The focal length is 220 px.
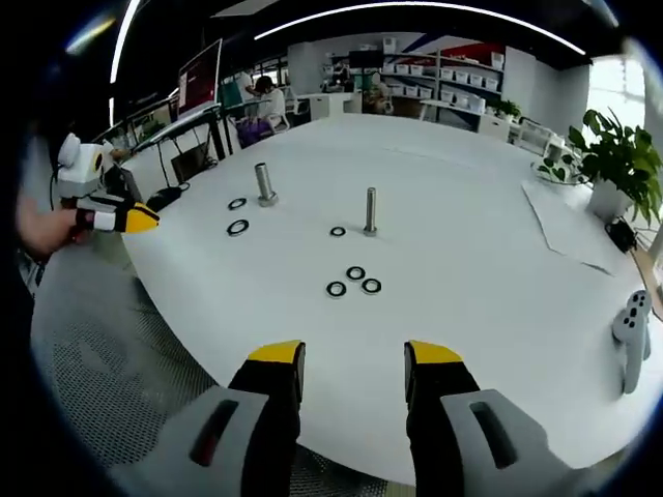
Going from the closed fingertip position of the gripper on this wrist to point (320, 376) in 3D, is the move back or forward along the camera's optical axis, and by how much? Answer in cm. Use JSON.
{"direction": "forward", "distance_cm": 2.0}

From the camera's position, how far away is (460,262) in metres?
0.227

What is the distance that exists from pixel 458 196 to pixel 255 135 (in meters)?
2.343

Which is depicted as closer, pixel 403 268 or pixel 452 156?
pixel 403 268

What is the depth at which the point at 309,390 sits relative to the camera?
138 millimetres

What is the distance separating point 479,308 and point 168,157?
7.519 ft

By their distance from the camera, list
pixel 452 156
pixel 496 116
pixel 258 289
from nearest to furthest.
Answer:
pixel 258 289 → pixel 452 156 → pixel 496 116

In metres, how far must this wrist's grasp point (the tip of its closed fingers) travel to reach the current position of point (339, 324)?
0.058

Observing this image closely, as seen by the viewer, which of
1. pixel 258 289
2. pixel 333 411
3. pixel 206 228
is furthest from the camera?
pixel 206 228

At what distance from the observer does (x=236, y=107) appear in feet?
4.995

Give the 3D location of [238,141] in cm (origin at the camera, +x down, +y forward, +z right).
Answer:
(-117.1, 200.7, -117.5)

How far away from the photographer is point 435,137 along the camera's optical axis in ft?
2.140

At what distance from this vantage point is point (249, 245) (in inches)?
10.42

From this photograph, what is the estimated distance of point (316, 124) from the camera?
82.1 cm

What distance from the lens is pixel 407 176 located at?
0.395 m

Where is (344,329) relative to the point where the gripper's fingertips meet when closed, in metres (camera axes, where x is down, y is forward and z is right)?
(0.015, 0.050, -0.012)

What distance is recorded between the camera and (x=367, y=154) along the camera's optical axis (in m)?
0.492

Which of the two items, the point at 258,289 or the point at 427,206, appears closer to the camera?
the point at 258,289

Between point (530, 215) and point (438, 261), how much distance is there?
0.857 feet

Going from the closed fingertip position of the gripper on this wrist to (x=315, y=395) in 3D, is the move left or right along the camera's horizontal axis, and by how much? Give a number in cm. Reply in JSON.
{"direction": "left", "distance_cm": 3.4}

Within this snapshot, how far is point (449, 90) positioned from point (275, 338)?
5477 millimetres

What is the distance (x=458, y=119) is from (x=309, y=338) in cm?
522.8

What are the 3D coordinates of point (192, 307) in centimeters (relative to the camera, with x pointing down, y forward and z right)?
(6.7, 19.4, -17.1)

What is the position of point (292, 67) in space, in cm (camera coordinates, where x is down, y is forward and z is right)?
(-429.5, 380.8, -125.8)

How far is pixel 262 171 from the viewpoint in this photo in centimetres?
30.1

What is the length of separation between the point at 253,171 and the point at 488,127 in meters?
2.826
